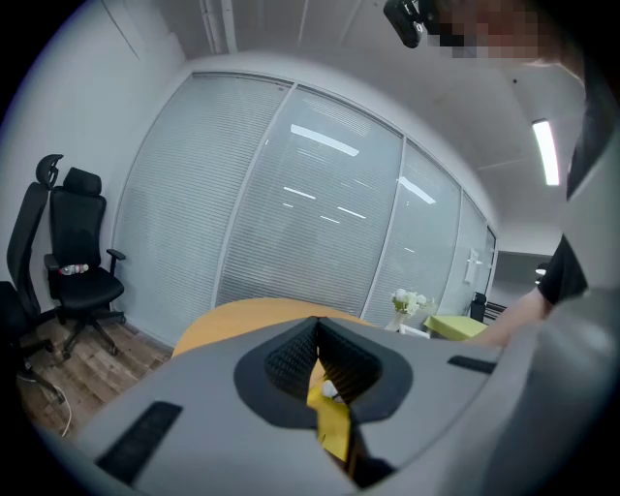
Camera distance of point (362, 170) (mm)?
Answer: 1012 millimeters, roughly.
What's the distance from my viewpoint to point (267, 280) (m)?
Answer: It's roughly 0.930 meters from the lens.
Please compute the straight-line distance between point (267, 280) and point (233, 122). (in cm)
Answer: I get 116.5 centimeters.
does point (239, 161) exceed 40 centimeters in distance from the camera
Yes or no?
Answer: yes
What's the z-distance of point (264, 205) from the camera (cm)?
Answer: Roughly 89.7 centimeters from the viewpoint.
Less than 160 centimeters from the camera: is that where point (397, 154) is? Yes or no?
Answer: yes
